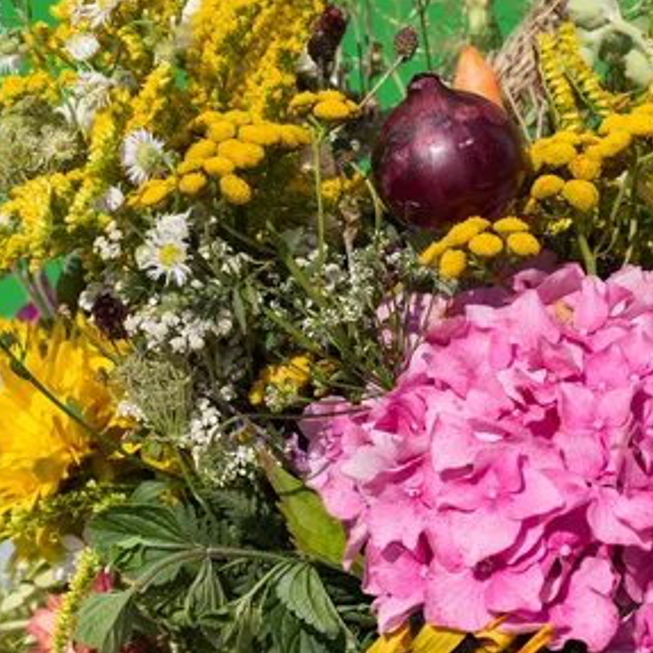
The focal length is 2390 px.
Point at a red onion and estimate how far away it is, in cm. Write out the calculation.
Pixel: (447, 158)
Edges: (376, 142), (522, 176)
Apparent span = √((522 − 376)² + (176 − 142)²) = 150 px
Actual span ≈ 5.5 cm
Depth = focal length × actual span / apparent span = 2390 × 5.5 / 150 = 87.6 cm
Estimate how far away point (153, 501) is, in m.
0.932
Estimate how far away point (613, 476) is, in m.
0.812
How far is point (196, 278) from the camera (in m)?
0.892
